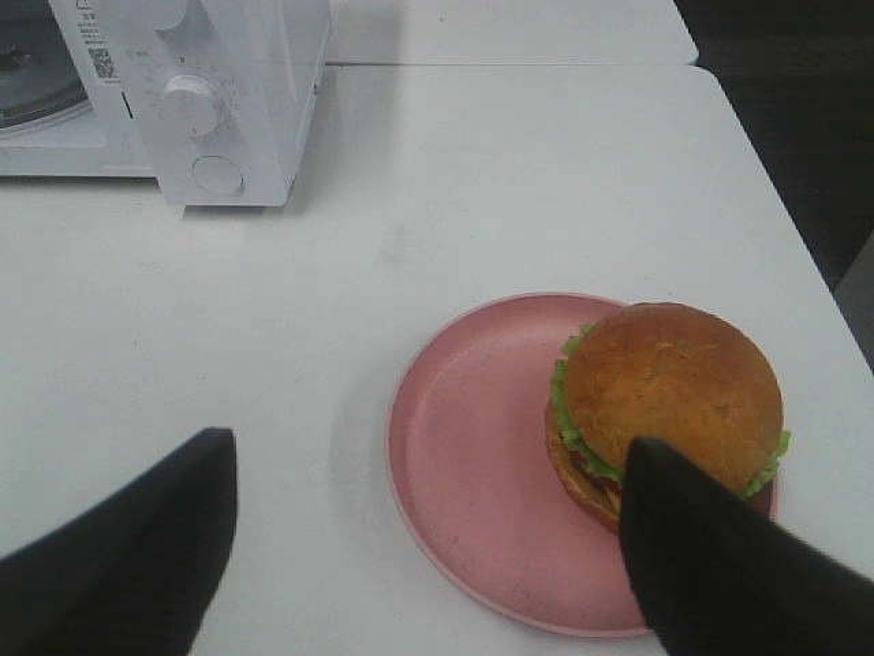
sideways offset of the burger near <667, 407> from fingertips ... Right: 10.6 cm
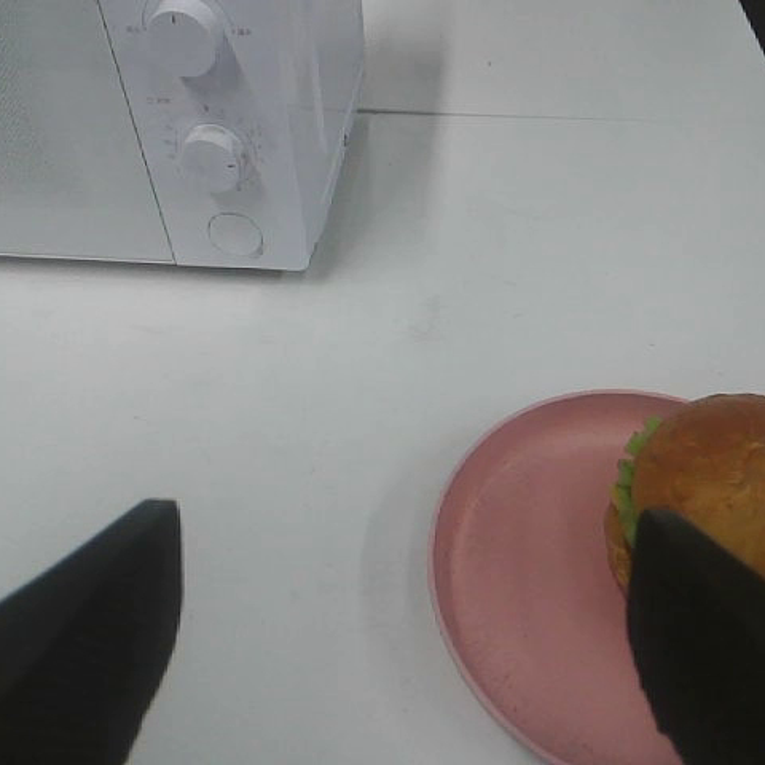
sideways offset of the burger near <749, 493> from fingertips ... Right: 13.1 cm
